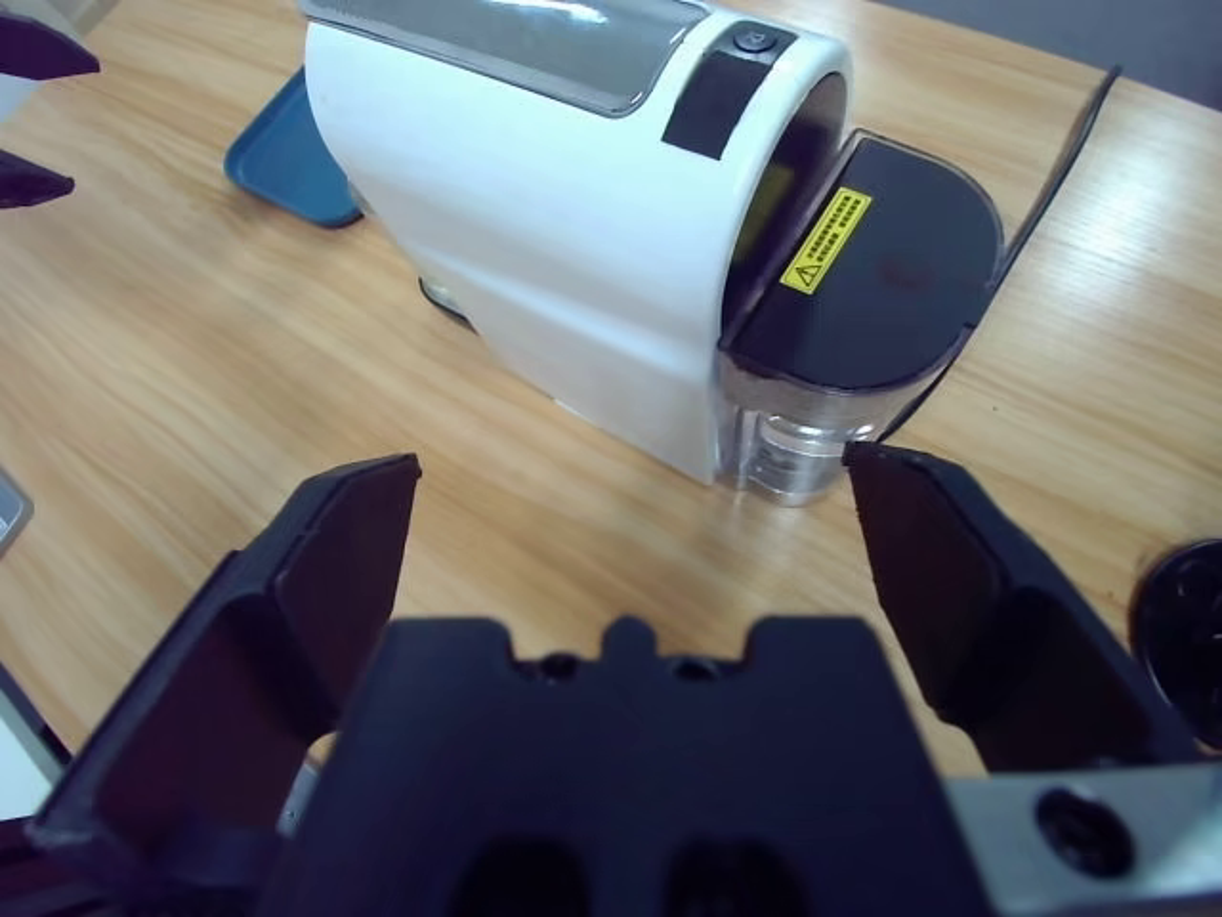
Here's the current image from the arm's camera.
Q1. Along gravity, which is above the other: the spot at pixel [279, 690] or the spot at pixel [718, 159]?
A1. spot at pixel [279, 690]

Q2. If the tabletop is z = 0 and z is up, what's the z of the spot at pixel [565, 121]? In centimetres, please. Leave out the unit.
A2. 21.7

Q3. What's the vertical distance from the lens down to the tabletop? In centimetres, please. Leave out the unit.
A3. 34.8

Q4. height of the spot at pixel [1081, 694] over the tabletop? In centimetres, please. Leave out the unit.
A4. 27.0

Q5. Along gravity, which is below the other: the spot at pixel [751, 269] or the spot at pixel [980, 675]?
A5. spot at pixel [751, 269]

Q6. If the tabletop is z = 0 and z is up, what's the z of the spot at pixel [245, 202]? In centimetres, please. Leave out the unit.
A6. 0.0

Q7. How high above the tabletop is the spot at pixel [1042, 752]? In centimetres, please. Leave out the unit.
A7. 26.2

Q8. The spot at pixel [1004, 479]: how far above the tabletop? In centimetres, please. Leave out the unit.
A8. 0.0

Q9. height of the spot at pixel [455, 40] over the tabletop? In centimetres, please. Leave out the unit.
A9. 22.1

